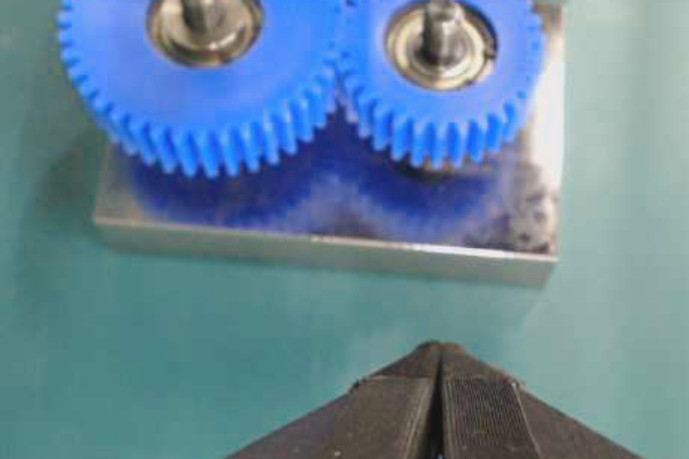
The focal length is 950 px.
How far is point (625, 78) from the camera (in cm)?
34.3
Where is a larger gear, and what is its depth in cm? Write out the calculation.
Pixel: (227, 117)
Edge pixels: (70, 78), (334, 78)
Size in pixels = 334 - 70 = 264 px
Actual size ≈ 7.1 cm
Distance = focal length × actual size / size in pixels = 950 × 7.1 / 264 = 25.5 cm
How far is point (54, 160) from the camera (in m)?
0.315
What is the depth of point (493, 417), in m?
0.125
